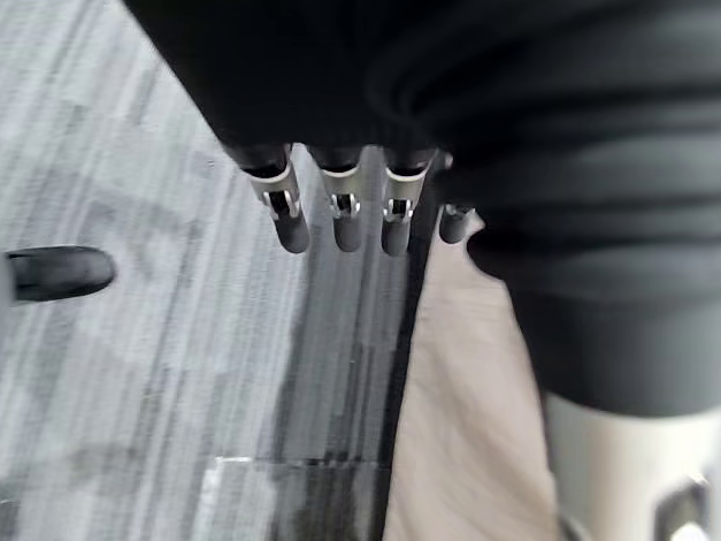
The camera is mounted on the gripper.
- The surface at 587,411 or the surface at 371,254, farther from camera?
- the surface at 371,254
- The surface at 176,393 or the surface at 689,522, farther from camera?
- the surface at 176,393
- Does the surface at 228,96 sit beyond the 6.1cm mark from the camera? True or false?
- true
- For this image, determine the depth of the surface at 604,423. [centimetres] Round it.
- 6cm
